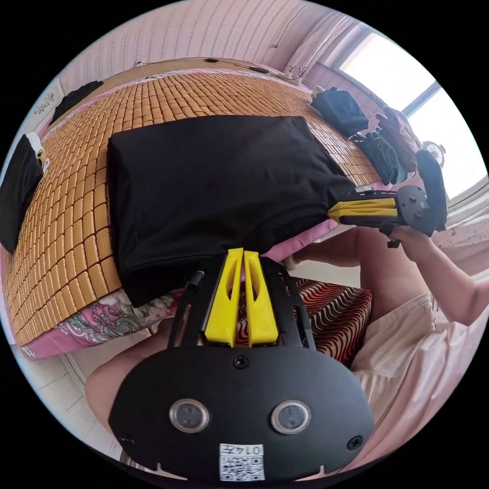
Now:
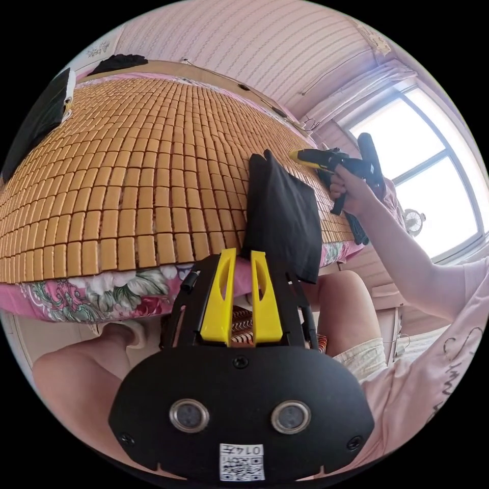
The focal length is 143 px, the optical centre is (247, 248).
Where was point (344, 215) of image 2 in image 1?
[364, 155]
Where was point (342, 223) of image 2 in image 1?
[365, 164]
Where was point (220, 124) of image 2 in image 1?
[200, 99]
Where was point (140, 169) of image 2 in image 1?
hidden
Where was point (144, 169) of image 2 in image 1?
hidden
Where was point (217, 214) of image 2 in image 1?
hidden
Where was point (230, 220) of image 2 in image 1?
hidden
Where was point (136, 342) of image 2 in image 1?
hidden
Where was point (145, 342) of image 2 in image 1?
hidden
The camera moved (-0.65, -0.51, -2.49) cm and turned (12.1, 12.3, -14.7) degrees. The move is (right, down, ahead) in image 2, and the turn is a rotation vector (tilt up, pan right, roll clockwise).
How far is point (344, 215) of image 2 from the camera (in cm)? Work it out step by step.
Same point in image 1: (364, 155)
Lens distortion: too large to triangulate
Estimated depth ≈ 72.1 cm
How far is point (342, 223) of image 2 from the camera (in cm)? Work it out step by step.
Same point in image 1: (365, 164)
Lens distortion: too large to triangulate
Estimated depth ≈ 65.2 cm
